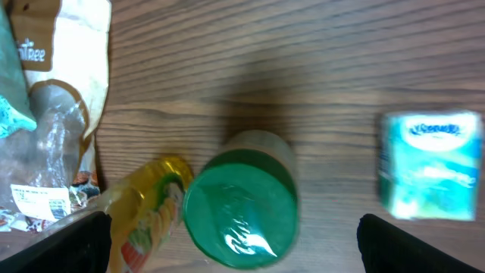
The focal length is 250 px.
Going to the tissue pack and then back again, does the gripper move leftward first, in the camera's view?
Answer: No.
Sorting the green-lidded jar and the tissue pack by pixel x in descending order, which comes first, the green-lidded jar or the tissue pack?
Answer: The tissue pack.
